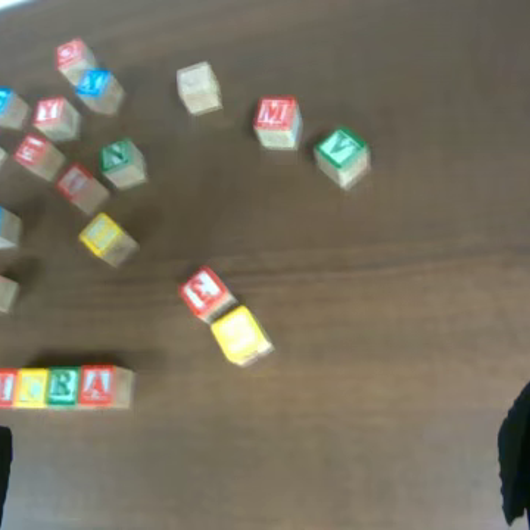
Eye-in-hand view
In camera coordinates, the green-edged cube @ (x=343, y=156) has a depth of 37.6 centimetres.
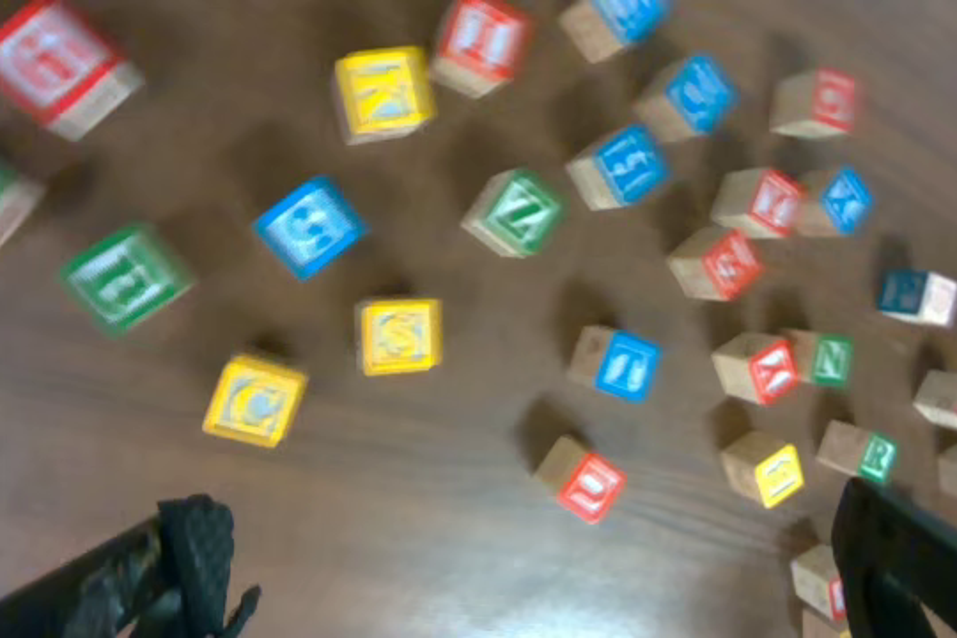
In camera coordinates, the blue cube @ (x=311, y=227) has a depth of 23.6 centimetres.
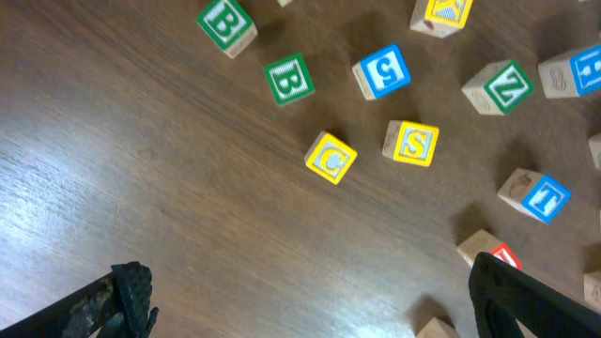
In camera coordinates, the green-edged cube @ (x=286, y=73) has a depth of 22.2 centimetres.
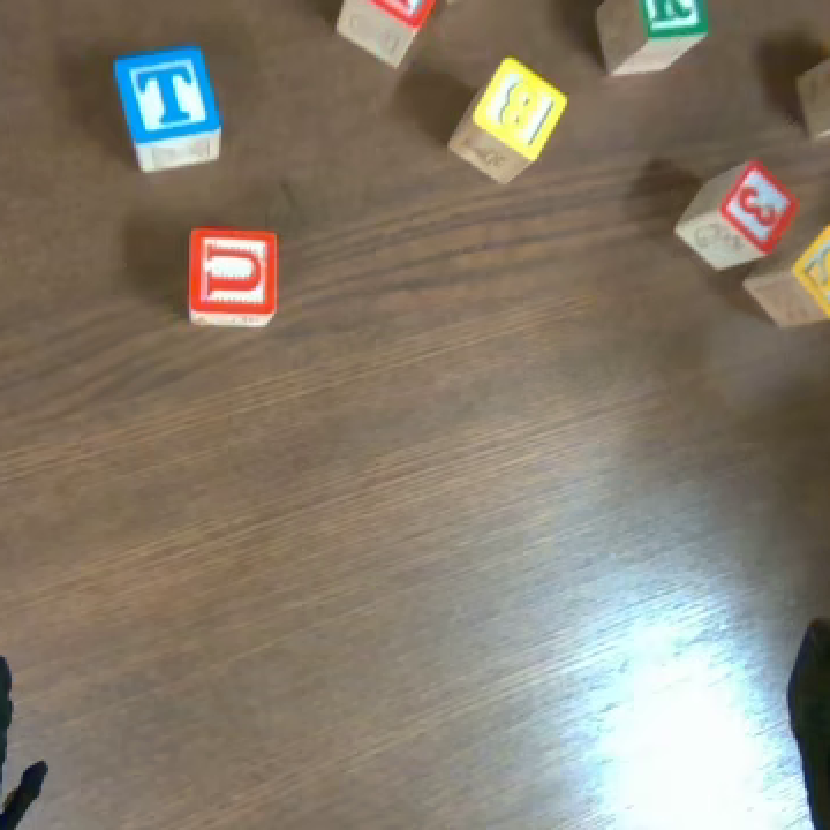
In camera coordinates, the blue cube @ (x=169, y=100) has a depth of 26.2 centimetres.
